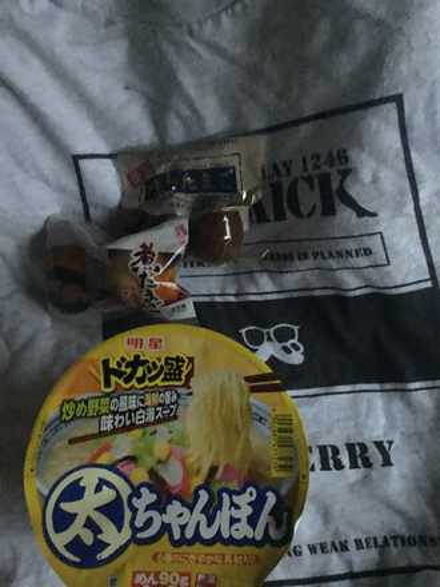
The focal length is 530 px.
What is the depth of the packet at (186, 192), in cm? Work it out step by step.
Endpoints: (116, 165), (265, 165)
Actual span ≈ 10.5 cm
Span in the image = 265 - 116 = 149 px
Distance = focal length * actual span / span in the image = 530 * 10.5 / 149 = 37.3 cm
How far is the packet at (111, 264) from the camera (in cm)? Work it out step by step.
Endpoints: (45, 260), (181, 260)
Actual span ≈ 9.1 cm
Span in the image = 181 - 45 = 136 px
Distance = focal length * actual span / span in the image = 530 * 9.1 / 136 = 35.5 cm
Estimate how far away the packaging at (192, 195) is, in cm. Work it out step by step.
Endpoints: (115, 166), (264, 166)
Actual span ≈ 10.5 cm
Span in the image = 264 - 115 = 149 px
Distance = focal length * actual span / span in the image = 530 * 10.5 / 149 = 37.3 cm
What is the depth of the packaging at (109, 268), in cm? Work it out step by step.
Endpoints: (43, 250), (184, 252)
Actual span ≈ 9.4 cm
Span in the image = sqrt((184 - 43)^2 + (252 - 250)^2) = 141 px
Distance = focal length * actual span / span in the image = 530 * 9.4 / 141 = 35.3 cm
